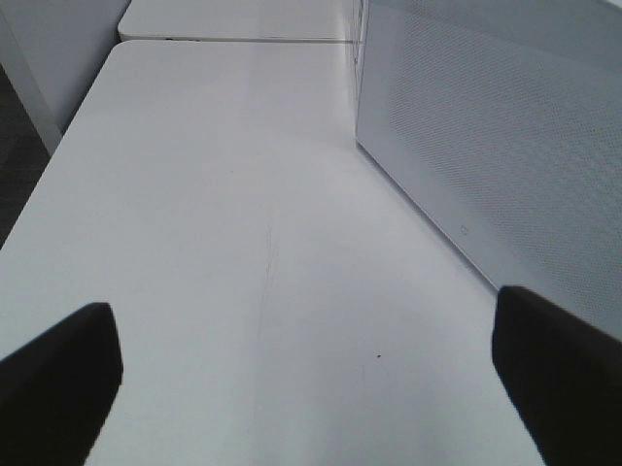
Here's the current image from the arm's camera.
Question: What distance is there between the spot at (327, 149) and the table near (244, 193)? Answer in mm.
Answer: 107 mm

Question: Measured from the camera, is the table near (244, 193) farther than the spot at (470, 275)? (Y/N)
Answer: Y

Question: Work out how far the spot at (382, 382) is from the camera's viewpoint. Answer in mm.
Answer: 352 mm

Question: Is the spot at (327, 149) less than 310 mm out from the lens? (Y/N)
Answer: N

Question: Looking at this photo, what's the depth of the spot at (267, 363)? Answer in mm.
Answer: 362 mm

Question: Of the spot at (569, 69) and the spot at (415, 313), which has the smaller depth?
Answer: The spot at (569, 69)

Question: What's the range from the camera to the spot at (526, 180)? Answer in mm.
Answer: 324 mm

